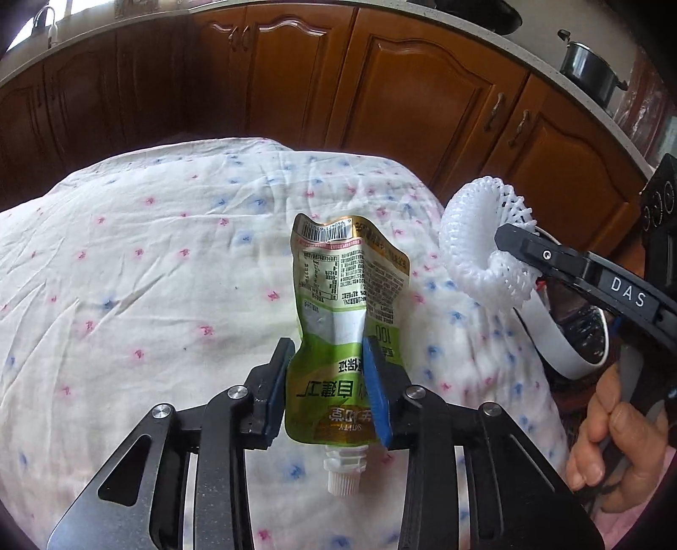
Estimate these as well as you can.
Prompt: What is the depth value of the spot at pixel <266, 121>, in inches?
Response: 32.3

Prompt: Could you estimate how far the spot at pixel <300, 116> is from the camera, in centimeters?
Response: 73.8

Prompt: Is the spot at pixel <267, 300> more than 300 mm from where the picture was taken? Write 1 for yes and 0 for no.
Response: 0

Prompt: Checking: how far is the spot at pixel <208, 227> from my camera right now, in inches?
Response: 6.9

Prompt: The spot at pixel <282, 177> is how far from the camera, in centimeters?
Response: 22.8

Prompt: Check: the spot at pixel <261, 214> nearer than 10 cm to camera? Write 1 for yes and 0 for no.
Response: 0

